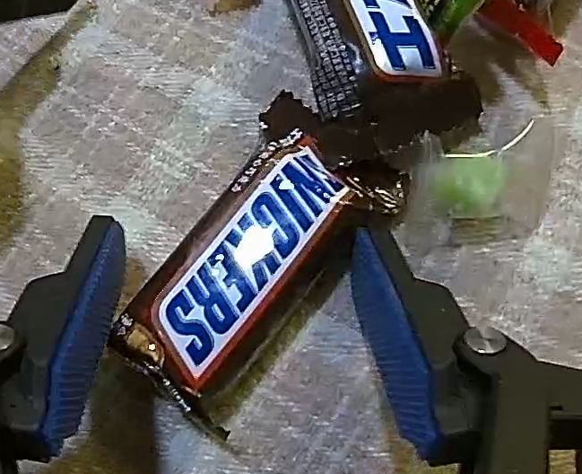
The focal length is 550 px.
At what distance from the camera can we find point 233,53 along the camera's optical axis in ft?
0.471

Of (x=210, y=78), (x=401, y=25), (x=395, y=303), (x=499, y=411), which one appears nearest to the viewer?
(x=499, y=411)

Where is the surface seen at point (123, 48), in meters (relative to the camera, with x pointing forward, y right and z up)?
(0.147, -0.048, 0.053)

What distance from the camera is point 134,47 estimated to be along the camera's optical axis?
14.7 cm

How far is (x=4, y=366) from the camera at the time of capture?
0.237ft

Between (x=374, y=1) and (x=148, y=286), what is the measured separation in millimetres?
82

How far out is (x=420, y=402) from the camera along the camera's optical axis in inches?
3.11

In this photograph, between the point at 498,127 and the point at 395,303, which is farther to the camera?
the point at 498,127

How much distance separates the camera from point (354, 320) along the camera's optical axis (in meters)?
0.125

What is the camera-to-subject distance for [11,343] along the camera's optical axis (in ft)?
0.246

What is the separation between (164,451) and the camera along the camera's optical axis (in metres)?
0.121

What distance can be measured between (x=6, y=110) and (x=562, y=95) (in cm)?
15.8

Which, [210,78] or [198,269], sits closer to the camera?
[198,269]

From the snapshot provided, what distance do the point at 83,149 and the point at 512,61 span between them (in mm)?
119

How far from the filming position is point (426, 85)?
11.9 cm

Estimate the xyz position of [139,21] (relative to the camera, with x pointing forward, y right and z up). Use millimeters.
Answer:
(149, -45, 62)

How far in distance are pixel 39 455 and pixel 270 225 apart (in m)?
0.064
